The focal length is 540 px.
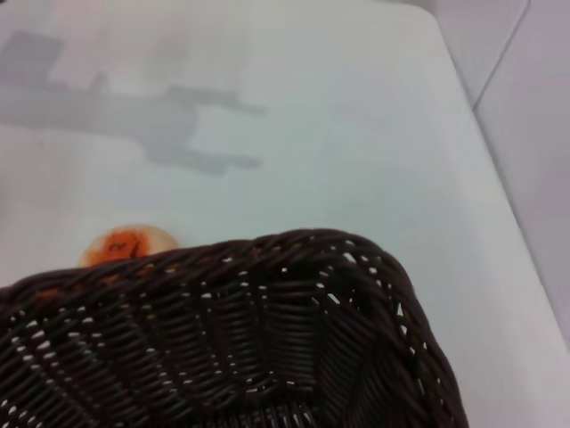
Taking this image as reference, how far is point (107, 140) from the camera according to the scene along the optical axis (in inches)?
16.20

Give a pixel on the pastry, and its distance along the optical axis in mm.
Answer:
(125,245), 306 mm

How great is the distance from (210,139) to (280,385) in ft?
0.696

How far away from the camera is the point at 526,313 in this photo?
37.2cm

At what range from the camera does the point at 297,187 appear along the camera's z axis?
41.2cm

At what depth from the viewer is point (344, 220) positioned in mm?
398

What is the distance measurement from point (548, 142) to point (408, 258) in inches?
5.29

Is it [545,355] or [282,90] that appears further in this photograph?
[282,90]

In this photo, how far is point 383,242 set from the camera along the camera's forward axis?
1.281 ft

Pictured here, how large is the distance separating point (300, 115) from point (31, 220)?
22.9cm

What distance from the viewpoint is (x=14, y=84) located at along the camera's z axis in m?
0.429

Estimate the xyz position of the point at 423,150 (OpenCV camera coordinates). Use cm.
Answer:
(11.3, -5.6, 46.3)

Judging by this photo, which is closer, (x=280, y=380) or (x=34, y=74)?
(x=280, y=380)

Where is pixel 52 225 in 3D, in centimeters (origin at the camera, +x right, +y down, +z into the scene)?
(-15.4, 0.6, 35.3)

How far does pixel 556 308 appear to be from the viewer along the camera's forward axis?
0.374m

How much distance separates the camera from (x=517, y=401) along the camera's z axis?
0.329 m

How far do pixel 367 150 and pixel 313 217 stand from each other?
0.092 meters
